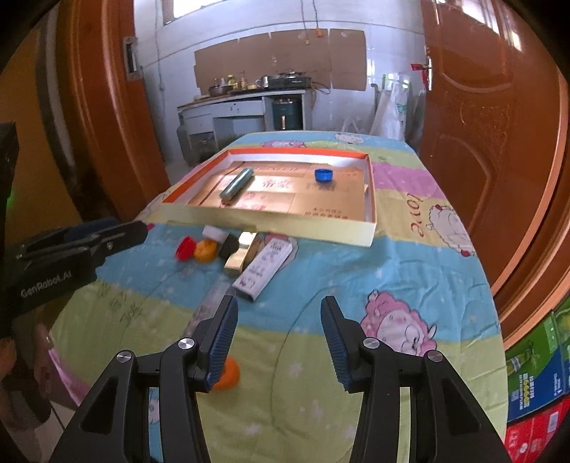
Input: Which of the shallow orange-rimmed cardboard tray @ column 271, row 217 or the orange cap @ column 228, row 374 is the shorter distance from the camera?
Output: The orange cap
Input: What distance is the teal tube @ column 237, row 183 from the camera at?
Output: 34.6 cm
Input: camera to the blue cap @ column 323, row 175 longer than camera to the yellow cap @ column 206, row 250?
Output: Yes
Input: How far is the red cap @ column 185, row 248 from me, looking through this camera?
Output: 24.2 cm
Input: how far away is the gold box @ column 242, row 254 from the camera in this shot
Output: 22.7 cm
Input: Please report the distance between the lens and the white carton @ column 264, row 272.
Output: 21.0 cm
